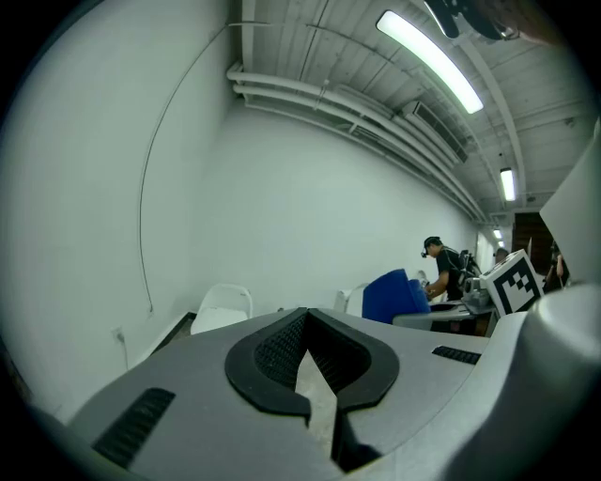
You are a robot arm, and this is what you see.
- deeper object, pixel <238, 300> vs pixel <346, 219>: pixel <346, 219>
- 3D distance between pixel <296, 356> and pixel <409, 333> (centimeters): 8
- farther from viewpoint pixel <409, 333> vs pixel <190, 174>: pixel <190, 174>
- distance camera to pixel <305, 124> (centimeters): 143
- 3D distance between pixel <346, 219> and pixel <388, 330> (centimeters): 164
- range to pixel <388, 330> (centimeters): 7
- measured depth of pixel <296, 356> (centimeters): 8
